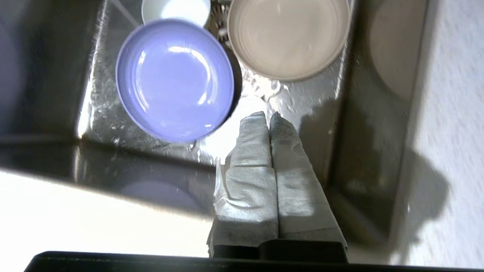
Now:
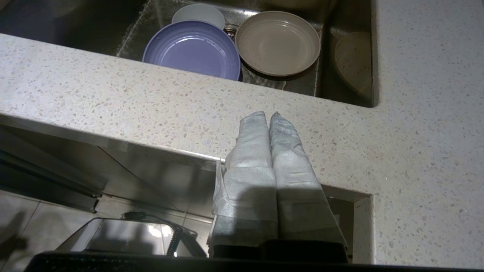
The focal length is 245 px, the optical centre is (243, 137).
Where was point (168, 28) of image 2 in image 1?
[135, 38]
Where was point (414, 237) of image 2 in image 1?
out of view
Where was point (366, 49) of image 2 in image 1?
[403, 118]
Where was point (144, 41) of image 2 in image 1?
[118, 38]
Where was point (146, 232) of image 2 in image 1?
hidden
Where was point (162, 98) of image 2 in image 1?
[117, 245]
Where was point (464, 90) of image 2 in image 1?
out of view
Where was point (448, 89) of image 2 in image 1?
out of view
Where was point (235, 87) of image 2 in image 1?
[200, 226]
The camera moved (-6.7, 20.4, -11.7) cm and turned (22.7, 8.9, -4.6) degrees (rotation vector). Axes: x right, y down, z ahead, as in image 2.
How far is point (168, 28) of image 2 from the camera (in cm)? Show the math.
Same point in image 1: (135, 38)
Lens distortion: small
With the camera's turn undone = (135, 38) rotated by (-22.7, -8.9, 4.6) degrees = (102, 127)
Parallax in y = 127 − 28 = 99 px
Pixels from centre = 127 − 137 = -10 px
Depth = (focal length × move down − pixels from centre × move ahead) ÷ parallax = (245 × 20.4 − (-10) × (-11.7)) ÷ 99 = (4998 − 117) ÷ 99 = 4881 ÷ 99 = 49.3 cm
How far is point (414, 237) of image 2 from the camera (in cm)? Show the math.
Same point in image 1: out of view, so can't triangulate
Depth ≈ 21.5 cm
